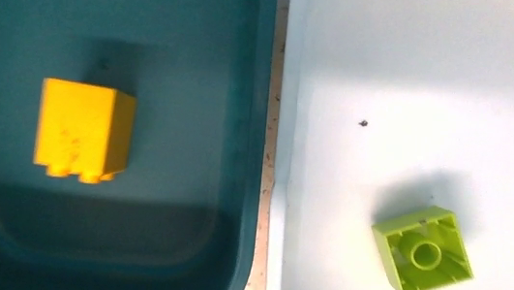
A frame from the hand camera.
As the camera sees it, on which side, right or left, is the yellow cube at (85, 119) free to be touched without a sideways swipe also catching the small green cube at (421, 248)? Return JSON. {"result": "left"}
To close the gap between the small green cube at (421, 248) and the yellow cube at (85, 119) by moving only the small green cube at (421, 248), which way should the arm slide it in the image, left or right? Return JSON. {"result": "left"}
